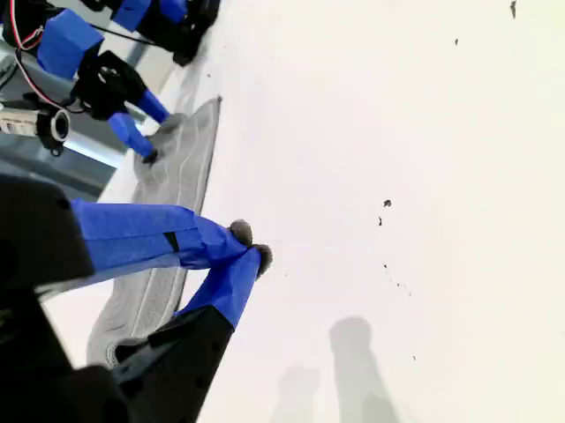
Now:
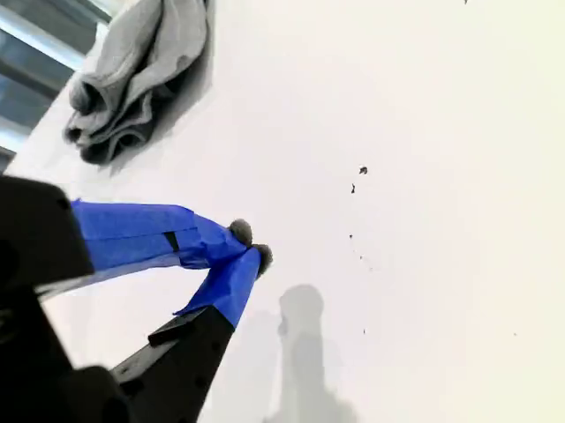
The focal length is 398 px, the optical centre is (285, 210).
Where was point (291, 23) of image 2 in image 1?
[308, 94]
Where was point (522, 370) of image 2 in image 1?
out of view
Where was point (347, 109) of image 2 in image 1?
[366, 155]
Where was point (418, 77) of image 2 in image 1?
[423, 118]
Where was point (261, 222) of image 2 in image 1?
[302, 266]
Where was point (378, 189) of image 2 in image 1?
[404, 218]
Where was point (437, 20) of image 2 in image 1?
[432, 69]
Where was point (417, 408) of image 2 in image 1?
out of view
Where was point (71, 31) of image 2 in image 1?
[113, 136]
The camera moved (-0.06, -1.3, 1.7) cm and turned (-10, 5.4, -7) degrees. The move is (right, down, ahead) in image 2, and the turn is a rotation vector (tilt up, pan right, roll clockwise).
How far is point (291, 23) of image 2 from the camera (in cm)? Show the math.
Same point in image 1: (308, 94)
Lens distortion: small
Without the rotation = (308, 94) rotated by (10, -5.4, 7) degrees = (290, 16)
Parallax in y = 16 − 23 = -7 px, too small to triangulate
Depth ≈ 24.8 cm
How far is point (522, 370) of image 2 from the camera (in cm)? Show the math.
Same point in image 1: out of view, so can't triangulate
Depth ≈ 10.3 cm
